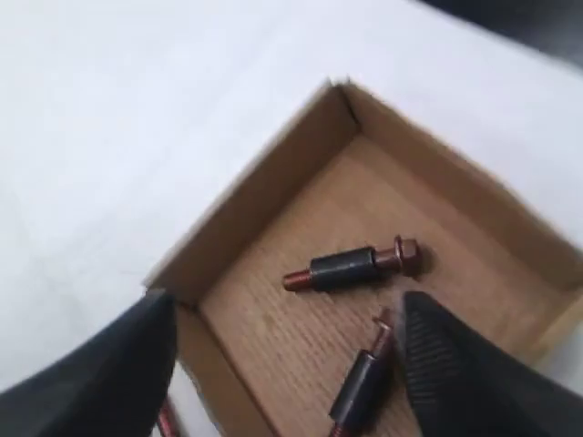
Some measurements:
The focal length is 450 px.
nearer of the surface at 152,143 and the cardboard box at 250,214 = cardboard box at 250,214
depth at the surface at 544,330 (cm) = 17.9
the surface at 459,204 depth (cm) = 22.8
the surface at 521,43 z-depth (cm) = 25.6
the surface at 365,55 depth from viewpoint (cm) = 29.7
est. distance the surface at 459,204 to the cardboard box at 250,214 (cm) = 11.6
